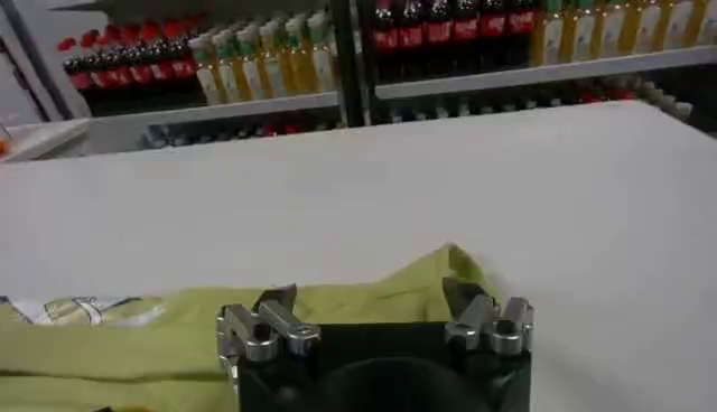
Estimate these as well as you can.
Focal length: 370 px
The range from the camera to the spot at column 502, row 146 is 50.6 cm.
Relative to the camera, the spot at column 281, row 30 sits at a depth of 109.0 cm.
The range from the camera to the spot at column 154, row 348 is 28.1 cm.
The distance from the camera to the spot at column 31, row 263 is 41.4 cm.
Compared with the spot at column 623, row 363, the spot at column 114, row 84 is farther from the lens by 93.8 cm.
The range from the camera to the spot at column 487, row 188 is 42.1 cm.
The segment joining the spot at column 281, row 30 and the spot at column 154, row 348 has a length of 103.6 cm.
